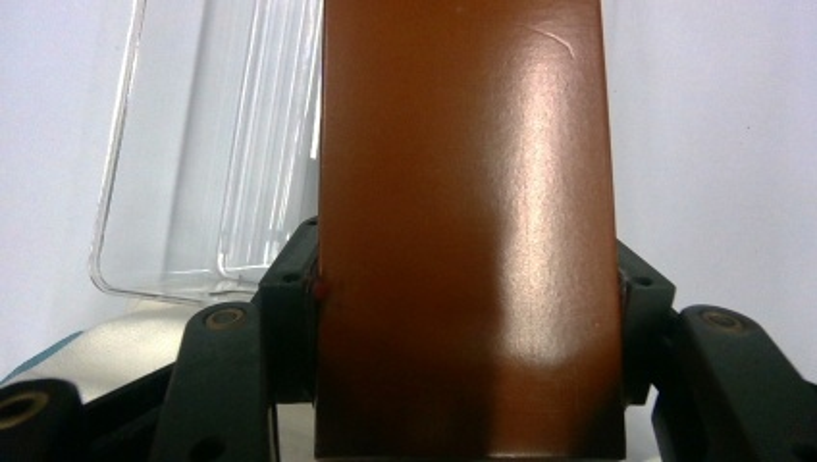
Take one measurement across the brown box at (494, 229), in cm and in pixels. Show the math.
True size: about 5.5 cm
Endpoints: (320, 229), (613, 229)
Size in pixels = 613 - 320 = 293 px
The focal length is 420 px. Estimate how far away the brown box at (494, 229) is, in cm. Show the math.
Depth = focal length * true size / size in pixels = 420 * 5.5 / 293 = 7.9 cm
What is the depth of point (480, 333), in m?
0.076
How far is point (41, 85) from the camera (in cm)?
25.0
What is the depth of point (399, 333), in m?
0.077
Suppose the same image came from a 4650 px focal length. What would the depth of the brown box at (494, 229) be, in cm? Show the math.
Depth = focal length * true size / size in pixels = 4650 * 5.5 / 293 = 87.3 cm
